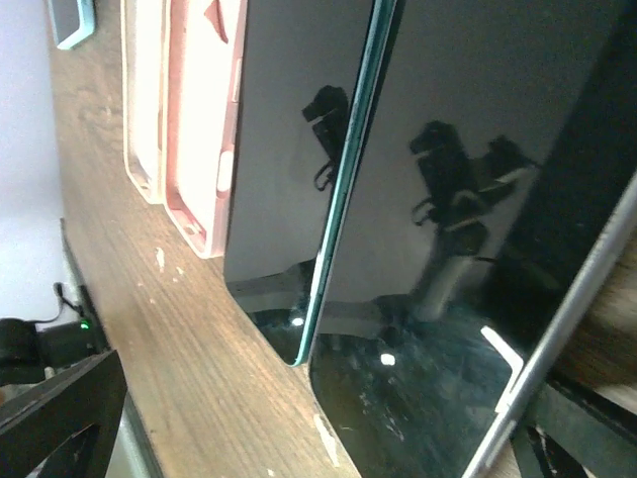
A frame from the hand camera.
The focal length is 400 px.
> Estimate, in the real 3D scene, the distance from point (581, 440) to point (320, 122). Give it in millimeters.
About 103 millimeters.
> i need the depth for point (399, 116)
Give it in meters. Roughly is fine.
Close to 0.10 meters.
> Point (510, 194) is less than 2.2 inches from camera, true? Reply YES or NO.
NO
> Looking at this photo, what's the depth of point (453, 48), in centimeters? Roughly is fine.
Approximately 9 centimeters.
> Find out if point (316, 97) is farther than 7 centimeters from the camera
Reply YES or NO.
YES
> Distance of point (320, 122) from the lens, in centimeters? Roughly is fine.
That's 13 centimeters.
